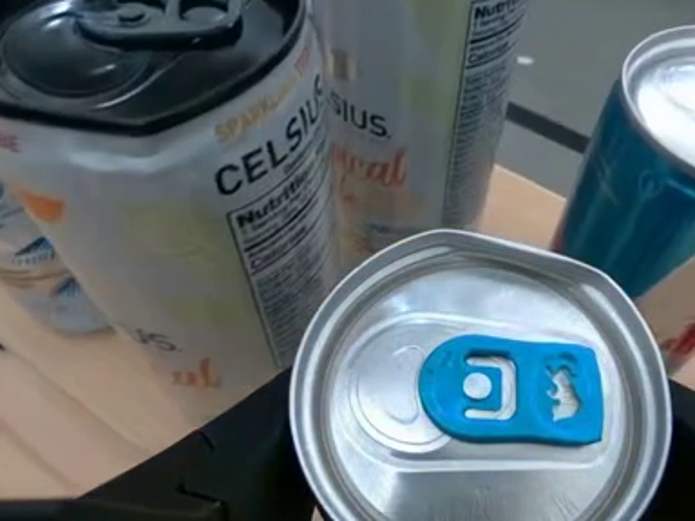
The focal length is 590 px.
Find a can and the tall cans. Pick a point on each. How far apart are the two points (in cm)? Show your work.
Can: pixel (478, 415), depth ≈ 8.1 cm
Tall cans: pixel (151, 165), depth ≈ 8.6 cm
Gap across the image ≈ 5.9 cm
Depth gap = 8.6 - 8.1 = 0.5 cm
Straight-line distance = √(gap across the image² + depth gap²) = √(5.9² + 0.5²) = 5.9 cm
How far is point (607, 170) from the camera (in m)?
0.13
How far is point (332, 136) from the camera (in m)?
0.17
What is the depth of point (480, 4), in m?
0.13
